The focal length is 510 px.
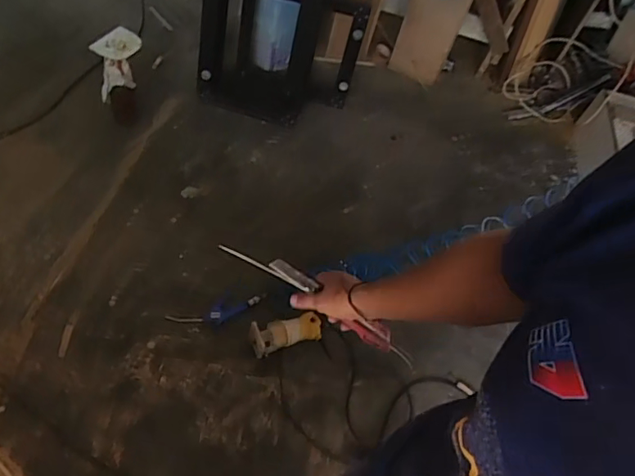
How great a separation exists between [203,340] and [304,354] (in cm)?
29.4

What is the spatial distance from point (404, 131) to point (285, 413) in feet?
3.926

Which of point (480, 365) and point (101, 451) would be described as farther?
point (480, 365)

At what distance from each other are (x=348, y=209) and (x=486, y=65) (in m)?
1.047

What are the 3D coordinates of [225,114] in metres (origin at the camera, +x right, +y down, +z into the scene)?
(-0.338, -0.450, 1.848)

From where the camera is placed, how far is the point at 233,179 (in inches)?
68.22

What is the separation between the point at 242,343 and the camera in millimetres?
1475

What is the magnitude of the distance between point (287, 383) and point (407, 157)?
38.77 inches

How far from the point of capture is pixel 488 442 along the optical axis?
0.275 meters

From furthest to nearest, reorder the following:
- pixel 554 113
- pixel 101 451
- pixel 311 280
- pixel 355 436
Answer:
1. pixel 554 113
2. pixel 355 436
3. pixel 101 451
4. pixel 311 280

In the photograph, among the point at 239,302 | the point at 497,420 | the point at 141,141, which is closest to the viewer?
the point at 497,420

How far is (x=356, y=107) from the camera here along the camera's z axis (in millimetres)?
2002

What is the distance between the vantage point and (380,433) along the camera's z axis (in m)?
1.360

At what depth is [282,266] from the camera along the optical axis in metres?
0.782

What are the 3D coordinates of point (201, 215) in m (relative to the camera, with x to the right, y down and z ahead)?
(-0.393, -0.076, 1.707)

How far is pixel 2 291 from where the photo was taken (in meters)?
1.405

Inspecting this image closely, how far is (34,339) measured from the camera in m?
1.346

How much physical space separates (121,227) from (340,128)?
2.726 feet

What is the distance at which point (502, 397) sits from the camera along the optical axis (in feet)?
0.914

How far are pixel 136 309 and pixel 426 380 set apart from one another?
836 mm

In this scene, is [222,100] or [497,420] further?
[222,100]

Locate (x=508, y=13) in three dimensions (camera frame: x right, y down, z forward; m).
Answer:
(0.819, -0.969, 2.275)
